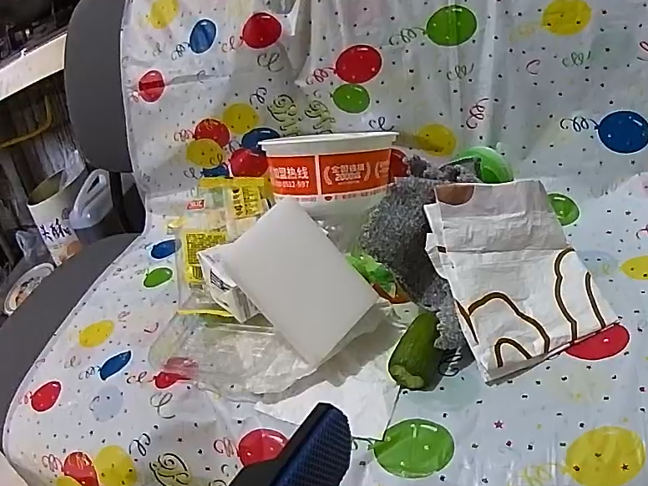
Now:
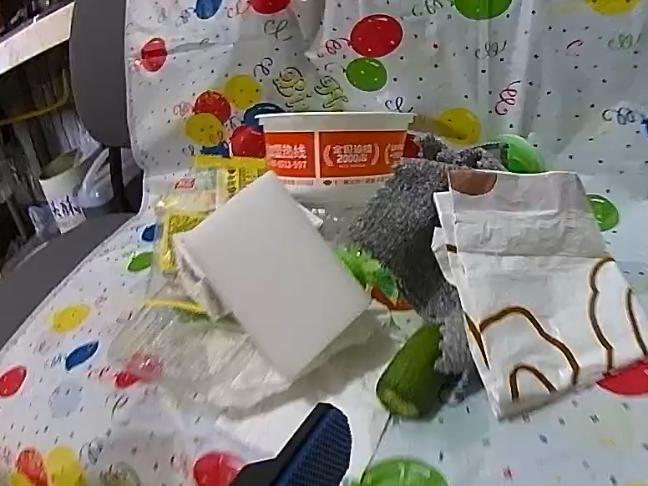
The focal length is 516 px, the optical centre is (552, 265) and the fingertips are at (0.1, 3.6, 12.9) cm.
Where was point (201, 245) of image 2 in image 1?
[233, 260]
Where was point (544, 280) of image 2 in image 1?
[517, 270]
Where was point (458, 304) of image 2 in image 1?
[449, 293]
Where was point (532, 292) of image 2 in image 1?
[508, 280]
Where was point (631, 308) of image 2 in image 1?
[590, 289]
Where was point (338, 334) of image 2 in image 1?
[353, 325]
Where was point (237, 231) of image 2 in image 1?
[263, 247]
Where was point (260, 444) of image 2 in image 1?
[294, 421]
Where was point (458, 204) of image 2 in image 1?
[444, 213]
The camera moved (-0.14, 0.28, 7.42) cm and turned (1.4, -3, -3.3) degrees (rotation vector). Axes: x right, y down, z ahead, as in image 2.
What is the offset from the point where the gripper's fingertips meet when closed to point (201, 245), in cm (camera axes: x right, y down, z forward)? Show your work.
In image 1: (233, 260)
Lens distortion: too large to triangulate
Estimated depth ≈ 23.8 cm
Right of the camera ≈ -19.5 cm
Down from the camera ≈ -1.1 cm
Offset = (right, down, depth) - fingertips = (-19.5, -1.1, 23.8) - (0.1, 3.6, 12.9) = (-19.6, -4.7, 10.9) cm
Would closing now pinch that exact spot? no
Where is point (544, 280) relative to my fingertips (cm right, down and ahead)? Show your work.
In image 1: (517, 270)
Lens distortion: small
Without the rotation = (517, 270) rotated by (-1.4, 3, 3.3) degrees = (543, 281)
Shift in x = 543 - 544 = -1 px, too small to triangulate
Estimated depth ≈ 31.7 cm
Right of the camera = (x - centre x) · depth / focal length = (544 - 552) · 31.7 / 516 = -0.5 cm
Down from the camera = (y - centre y) · depth / focal length = (280 - 265) · 31.7 / 516 = 0.9 cm
Offset = (right, down, depth) - fingertips = (-0.5, 0.9, 31.7) - (0.1, 3.6, 12.9) = (-0.6, -2.7, 18.8) cm
Would closing now pinch that exact spot? no
